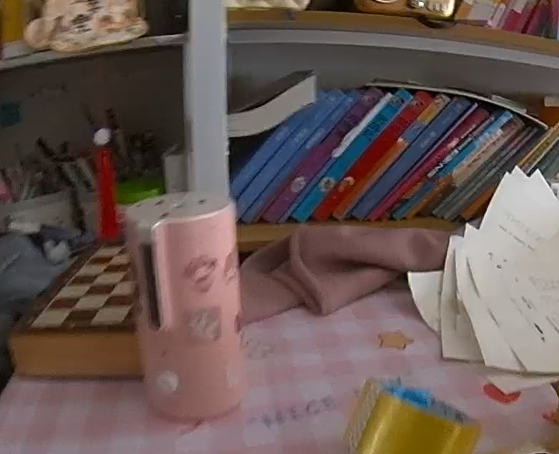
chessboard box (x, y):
[84, 311]
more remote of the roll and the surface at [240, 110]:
The surface at [240, 110]
